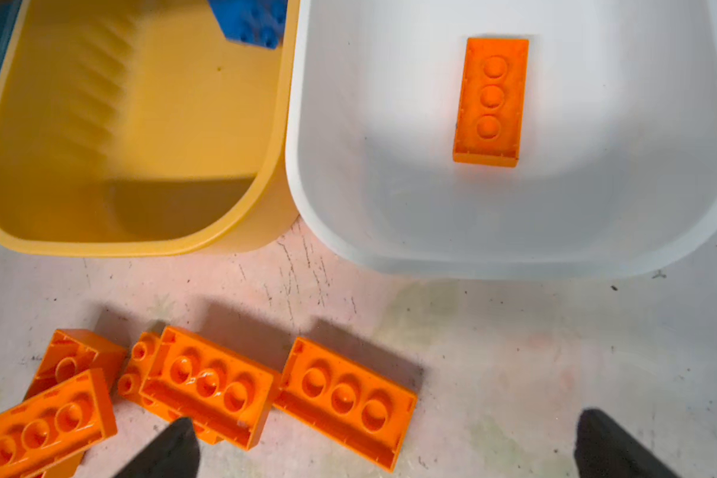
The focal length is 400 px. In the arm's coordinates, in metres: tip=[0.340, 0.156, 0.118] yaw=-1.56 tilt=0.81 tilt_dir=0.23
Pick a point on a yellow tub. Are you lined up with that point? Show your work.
Yellow tub: pixel (130, 157)
Where the gripper would land if lowered straight down: (428, 386)
Error right in the picture: about -0.186 m
Error up in the picture: about 0.126 m
Picture right, in the arm's axes = (cos(yaw), sin(yaw)) = (cos(-1.56), sin(-1.56)) = (0.011, -1.000)
Picture up, in the arm's axes = (-sin(yaw), cos(yaw)) = (1.000, 0.011)
Move = error right * picture right + error up * picture up = -0.186 * (0.011, -1.000) + 0.126 * (1.000, 0.011) = (0.124, 0.187) m
Goal = tip + move = (0.340, 0.156) + (0.124, 0.187) = (0.464, 0.343) m
Distance to move = sqrt(0.124^2 + 0.187^2) = 0.224 m
Lined up (within 0.02 m)? 0.224 >= 0.02, so no
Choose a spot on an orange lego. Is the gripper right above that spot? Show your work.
Orange lego: pixel (489, 123)
Where the gripper would land if lowered straight down: (428, 386)
Error right in the picture: about 0.038 m
Error up in the picture: about 0.116 m
Picture right, in the arm's axes = (cos(yaw), sin(yaw)) = (cos(-1.56), sin(-1.56)) = (0.011, -1.000)
Picture up, in the arm's axes = (-sin(yaw), cos(yaw)) = (1.000, 0.011)
Move = error right * picture right + error up * picture up = 0.038 * (0.011, -1.000) + 0.116 * (1.000, 0.011) = (0.116, -0.037) m
Goal = tip + move = (0.340, 0.156) + (0.116, -0.037) = (0.456, 0.119) m
Distance to move = sqrt(0.116^2 + (-0.037)^2) = 0.122 m
Lined up (within 0.02 m)? 0.122 >= 0.02, so no
